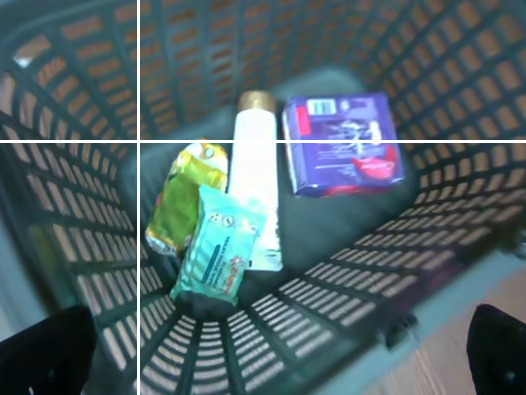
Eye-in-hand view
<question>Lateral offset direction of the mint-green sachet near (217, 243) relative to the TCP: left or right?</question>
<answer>Left</answer>
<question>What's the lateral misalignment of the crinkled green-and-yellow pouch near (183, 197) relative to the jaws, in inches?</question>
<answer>Left: 4.0 in</answer>
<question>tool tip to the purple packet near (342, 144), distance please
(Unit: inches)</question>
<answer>13.9 in</answer>
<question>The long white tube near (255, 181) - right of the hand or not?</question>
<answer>Nope</answer>
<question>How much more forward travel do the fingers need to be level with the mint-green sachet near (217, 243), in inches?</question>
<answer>9.9 in</answer>
